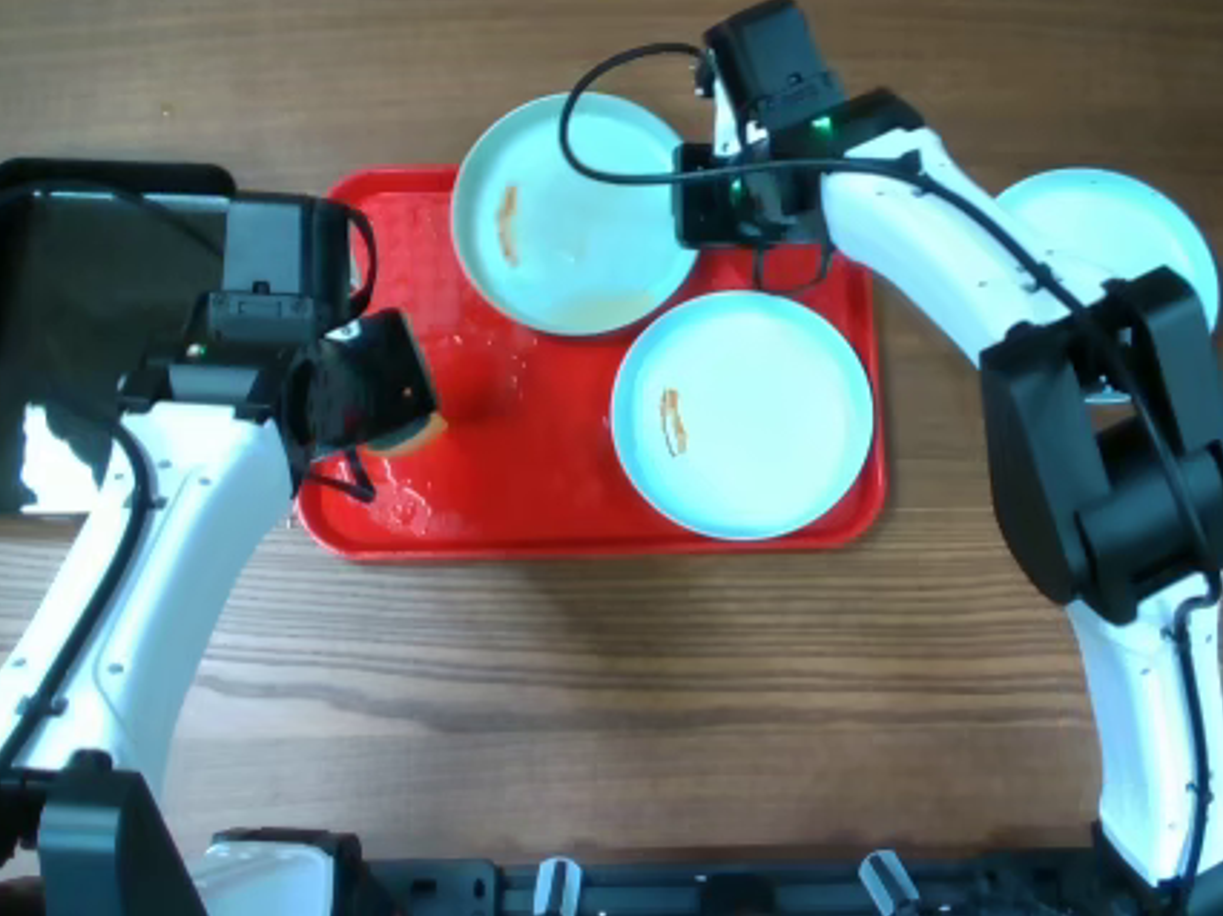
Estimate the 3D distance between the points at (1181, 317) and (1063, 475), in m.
0.081
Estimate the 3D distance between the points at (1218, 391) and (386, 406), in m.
0.443
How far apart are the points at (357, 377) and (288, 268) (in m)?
0.090
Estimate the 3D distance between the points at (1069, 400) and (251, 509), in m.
0.339
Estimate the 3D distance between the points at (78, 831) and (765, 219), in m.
0.544
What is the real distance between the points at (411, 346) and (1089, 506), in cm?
38.9
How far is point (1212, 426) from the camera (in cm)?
55.1
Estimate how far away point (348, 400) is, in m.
0.678
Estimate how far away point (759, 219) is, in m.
0.826
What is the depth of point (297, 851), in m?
0.657
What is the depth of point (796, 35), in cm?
74.5
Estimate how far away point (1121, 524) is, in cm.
55.1
